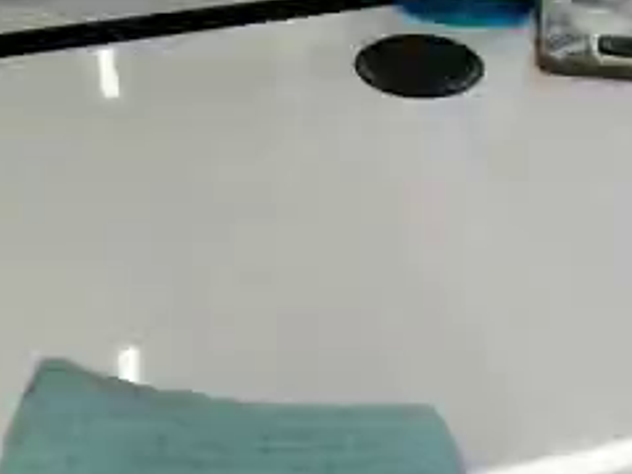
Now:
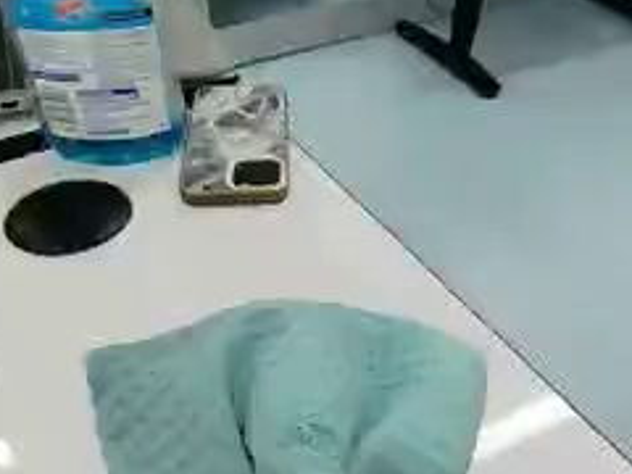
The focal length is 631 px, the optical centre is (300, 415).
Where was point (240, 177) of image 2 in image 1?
[606, 49]
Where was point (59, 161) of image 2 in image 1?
[404, 16]
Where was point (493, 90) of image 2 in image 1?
out of view
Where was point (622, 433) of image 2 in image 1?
out of view
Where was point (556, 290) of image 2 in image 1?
out of view
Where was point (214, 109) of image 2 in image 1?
out of view
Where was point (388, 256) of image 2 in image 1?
out of view
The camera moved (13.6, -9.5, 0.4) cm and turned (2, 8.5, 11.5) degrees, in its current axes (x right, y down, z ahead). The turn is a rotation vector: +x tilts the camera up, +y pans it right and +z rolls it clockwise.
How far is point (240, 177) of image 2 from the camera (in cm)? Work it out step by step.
In image 1: (606, 49)
Lens distortion: small
Corrected for the turn = (606, 49) rotated by (-2, -8.5, -11.5) degrees = (423, 54)
Shift in x = 423 - 240 = 183 px
Pixels from centre = 423 - 300 = 123 px
Depth = (focal length * move right - pixels from centre * move ahead) / shift = (631 * 13.6 - 123 * 0.4) / 183 = (8581.6 - 49.2) / 183 = 8532.4 / 183 = 46.6 cm
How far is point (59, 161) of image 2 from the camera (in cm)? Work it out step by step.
In image 1: (404, 16)
Lens distortion: small
Corrected for the turn = (404, 16) rotated by (-2, -8.5, -11.5) degrees = (232, 45)
Shift in x = 232 - 59 = 173 px
Pixels from centre = 232 - 300 = -68 px
Depth = (focal length * move right - pixels from centre * move ahead) / shift = (631 * 13.6 - (-68) * 0.4) / 173 = (8581.6 - (-27.2)) / 173 = 8608.8 / 173 = 49.8 cm
